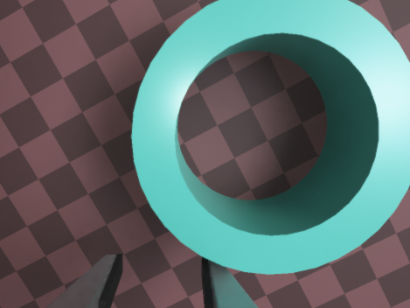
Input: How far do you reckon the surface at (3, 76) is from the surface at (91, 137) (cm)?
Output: 5.3 centimetres.
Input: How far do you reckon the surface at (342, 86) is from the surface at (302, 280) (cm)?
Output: 10.7 centimetres.
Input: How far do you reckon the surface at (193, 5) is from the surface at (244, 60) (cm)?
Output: 3.6 centimetres.
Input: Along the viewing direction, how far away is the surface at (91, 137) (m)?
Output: 0.176 metres.
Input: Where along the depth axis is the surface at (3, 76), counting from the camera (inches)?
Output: 6.7 inches.
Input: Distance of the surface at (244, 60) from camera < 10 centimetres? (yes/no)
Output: No.
